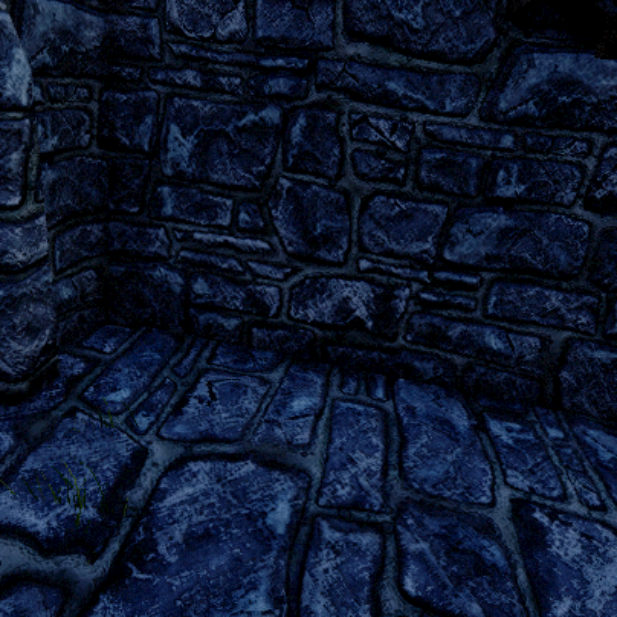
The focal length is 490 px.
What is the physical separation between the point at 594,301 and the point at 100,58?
483 cm

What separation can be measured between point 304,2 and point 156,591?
4.20 m

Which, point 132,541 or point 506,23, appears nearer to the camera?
point 132,541

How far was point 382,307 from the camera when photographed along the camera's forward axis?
4729 millimetres

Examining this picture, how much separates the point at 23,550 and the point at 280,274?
2862mm

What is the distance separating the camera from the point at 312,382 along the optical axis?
4725mm

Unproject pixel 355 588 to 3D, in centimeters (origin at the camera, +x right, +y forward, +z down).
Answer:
(24, 297, 150)

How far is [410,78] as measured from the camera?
12.7ft

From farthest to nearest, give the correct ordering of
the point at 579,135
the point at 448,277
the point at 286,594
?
1. the point at 448,277
2. the point at 579,135
3. the point at 286,594

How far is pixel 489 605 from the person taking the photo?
301 centimetres

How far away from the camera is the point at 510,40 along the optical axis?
366 centimetres

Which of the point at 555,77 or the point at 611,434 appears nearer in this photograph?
the point at 555,77

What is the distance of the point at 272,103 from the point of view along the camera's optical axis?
4107mm

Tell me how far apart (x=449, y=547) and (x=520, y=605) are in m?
0.43

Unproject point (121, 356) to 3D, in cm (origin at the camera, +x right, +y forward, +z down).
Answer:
(-180, 467, 43)

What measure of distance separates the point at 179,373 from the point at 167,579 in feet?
6.47

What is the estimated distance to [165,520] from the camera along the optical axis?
316 cm

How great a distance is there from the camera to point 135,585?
9.10 feet

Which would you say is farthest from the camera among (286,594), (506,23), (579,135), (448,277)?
(448,277)

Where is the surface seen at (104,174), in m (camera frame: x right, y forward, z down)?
(-1.97, 4.45, -1.30)

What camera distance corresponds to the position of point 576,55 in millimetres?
3651

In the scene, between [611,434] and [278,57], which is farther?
[611,434]

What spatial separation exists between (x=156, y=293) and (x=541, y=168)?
3.79 meters
